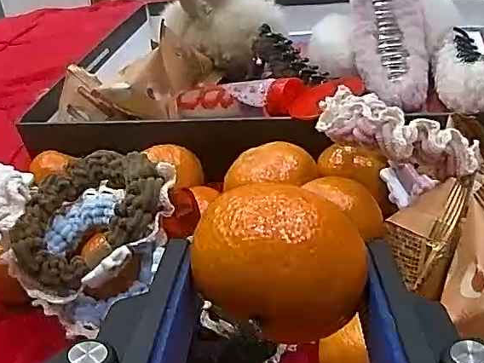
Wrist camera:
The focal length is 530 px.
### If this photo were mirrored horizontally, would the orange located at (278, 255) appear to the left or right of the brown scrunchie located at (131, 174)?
left

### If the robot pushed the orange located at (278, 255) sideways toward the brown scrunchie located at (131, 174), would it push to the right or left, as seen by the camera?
left

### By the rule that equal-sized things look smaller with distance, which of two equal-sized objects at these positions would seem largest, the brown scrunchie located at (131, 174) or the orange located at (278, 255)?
the orange

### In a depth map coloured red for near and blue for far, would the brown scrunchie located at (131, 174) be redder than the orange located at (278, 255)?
no

